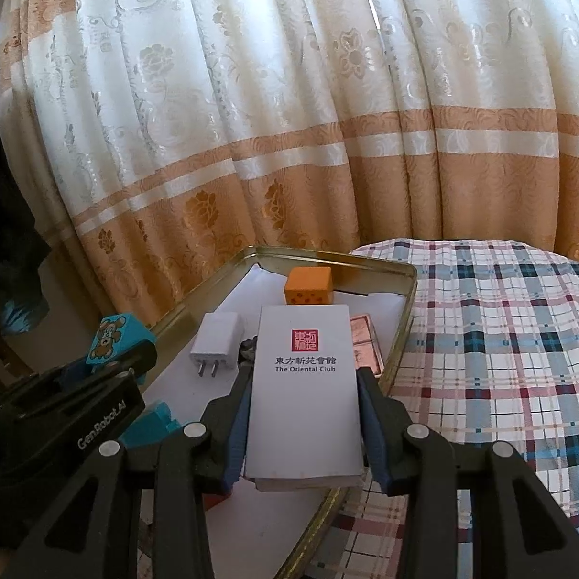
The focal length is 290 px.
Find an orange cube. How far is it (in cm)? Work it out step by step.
Pixel: (308, 284)
Opposite edges: (284, 286), (332, 285)
Apparent size = sqrt((332 - 284)^2 + (286 - 285)^2) = 48 px
Real size: about 4.4 cm
Depth = focal length * real size / apparent size = 290 * 4.4 / 48 = 26.6 cm
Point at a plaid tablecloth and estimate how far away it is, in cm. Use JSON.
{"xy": [540, 361], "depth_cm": 18.5}
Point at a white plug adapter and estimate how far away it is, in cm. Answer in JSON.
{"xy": [214, 341], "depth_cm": 24.9}
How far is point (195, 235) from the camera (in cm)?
57.0
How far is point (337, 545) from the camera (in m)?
0.126
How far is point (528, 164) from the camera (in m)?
0.273
